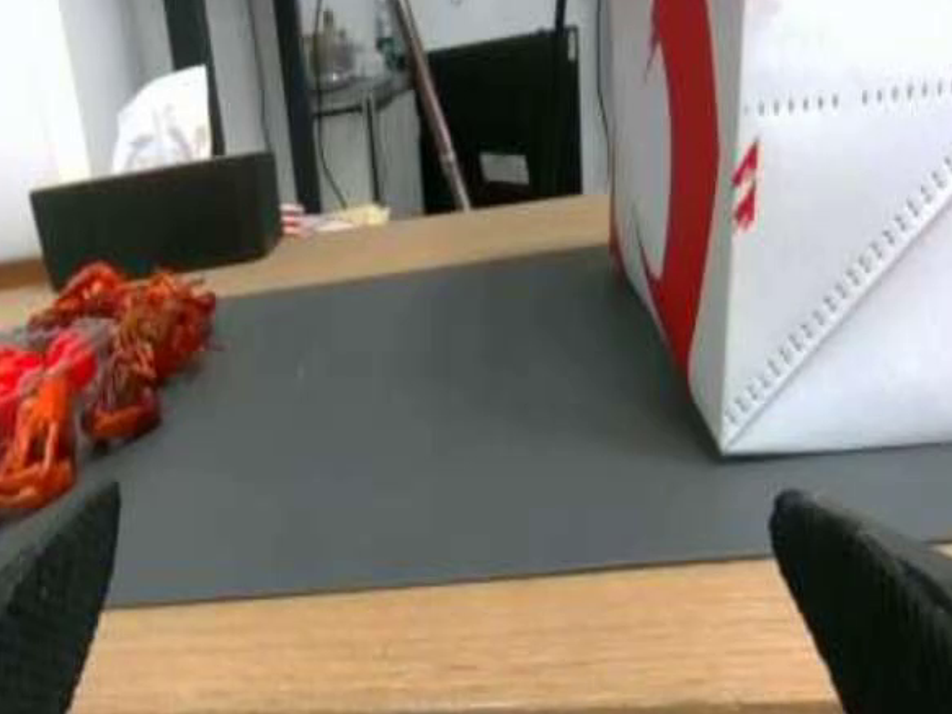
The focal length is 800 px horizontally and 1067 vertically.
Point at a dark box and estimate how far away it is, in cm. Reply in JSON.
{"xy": [206, 213], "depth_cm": 77.3}
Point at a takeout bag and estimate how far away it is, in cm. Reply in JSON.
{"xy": [880, 90], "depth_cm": 26.1}
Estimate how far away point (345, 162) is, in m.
1.85
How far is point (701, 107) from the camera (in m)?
0.30
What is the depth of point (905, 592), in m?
0.09
